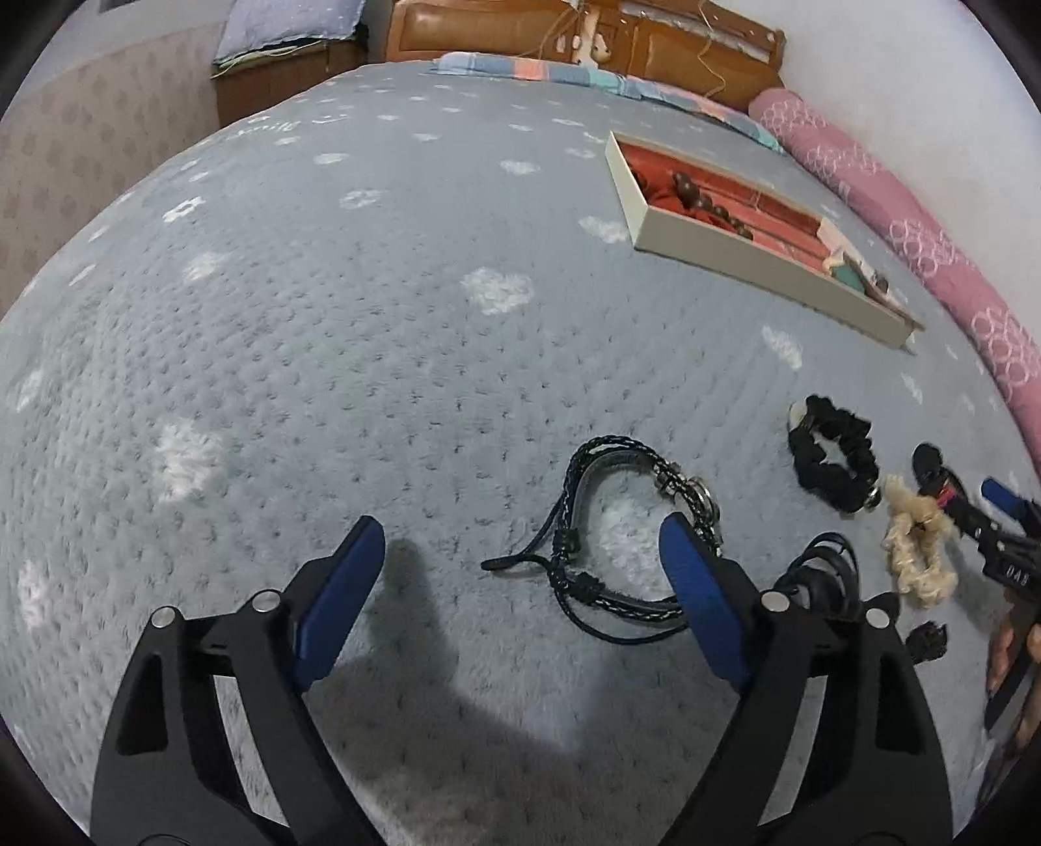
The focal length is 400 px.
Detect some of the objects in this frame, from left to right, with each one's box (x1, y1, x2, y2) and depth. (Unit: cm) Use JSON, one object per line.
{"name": "black braided bracelet", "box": [481, 435, 722, 645], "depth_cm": 15.2}
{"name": "shallow cardboard box", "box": [606, 132, 924, 348], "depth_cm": 24.6}
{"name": "black scrunchie", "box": [789, 395, 879, 513], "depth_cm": 14.5}

